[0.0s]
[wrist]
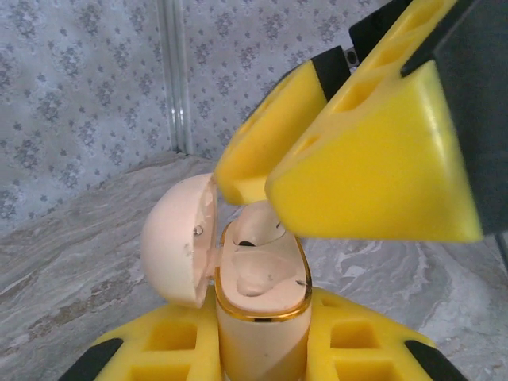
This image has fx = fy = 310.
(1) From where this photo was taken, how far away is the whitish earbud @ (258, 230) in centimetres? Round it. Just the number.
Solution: 9
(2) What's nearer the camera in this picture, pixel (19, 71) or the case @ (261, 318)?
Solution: case @ (261, 318)
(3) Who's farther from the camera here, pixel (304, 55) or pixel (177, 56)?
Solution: pixel (177, 56)
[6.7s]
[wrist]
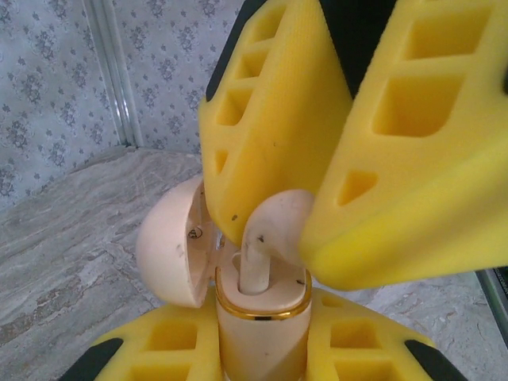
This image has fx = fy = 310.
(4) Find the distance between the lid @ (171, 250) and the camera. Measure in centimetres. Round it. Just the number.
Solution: 6
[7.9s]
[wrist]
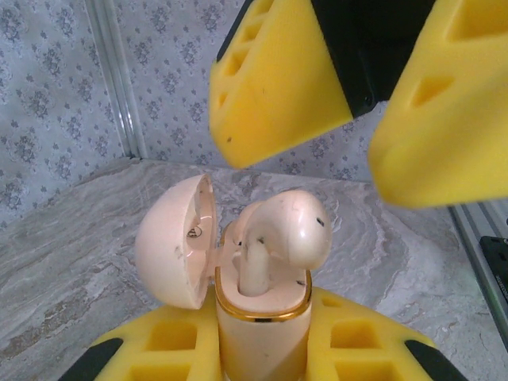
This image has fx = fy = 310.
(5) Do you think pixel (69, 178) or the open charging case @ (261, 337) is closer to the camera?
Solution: open charging case @ (261, 337)
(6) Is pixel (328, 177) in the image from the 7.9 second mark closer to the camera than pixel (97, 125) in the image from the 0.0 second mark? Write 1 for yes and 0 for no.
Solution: 0
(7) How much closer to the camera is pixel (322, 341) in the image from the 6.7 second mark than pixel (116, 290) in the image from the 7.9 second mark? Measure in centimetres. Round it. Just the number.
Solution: 33
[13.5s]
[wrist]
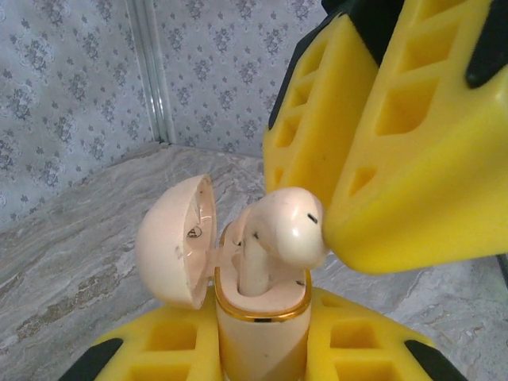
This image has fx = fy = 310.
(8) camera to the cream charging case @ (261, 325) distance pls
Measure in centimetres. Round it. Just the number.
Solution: 6
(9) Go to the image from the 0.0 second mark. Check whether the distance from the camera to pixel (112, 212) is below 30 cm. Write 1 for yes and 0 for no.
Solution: 0
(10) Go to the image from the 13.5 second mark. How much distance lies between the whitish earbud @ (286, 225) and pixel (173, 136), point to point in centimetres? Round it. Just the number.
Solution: 84
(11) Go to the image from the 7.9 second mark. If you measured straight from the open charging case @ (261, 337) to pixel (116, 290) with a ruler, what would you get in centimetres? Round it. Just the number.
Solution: 39
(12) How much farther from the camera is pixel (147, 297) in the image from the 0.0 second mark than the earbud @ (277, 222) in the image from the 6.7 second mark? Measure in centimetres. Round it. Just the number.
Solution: 32
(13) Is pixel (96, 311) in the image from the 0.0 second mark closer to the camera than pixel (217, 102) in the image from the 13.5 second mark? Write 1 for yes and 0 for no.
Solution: 1
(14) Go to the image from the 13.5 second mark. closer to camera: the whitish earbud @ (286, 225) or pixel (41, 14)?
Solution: whitish earbud @ (286, 225)
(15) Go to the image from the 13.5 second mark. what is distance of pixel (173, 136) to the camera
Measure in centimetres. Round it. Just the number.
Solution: 85
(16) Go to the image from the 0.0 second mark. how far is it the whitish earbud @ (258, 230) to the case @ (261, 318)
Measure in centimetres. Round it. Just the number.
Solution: 3
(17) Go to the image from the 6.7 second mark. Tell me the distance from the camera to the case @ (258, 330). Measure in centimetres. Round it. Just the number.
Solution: 6
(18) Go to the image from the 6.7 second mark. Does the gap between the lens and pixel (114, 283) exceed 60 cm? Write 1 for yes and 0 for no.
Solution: 0
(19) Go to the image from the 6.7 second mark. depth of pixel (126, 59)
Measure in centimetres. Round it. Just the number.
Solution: 71
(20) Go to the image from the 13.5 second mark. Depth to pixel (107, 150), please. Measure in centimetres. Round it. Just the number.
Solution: 69
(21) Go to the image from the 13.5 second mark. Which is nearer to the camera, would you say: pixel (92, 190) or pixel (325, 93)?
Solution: pixel (325, 93)
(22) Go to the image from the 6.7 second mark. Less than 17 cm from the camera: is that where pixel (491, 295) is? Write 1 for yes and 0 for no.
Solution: 0
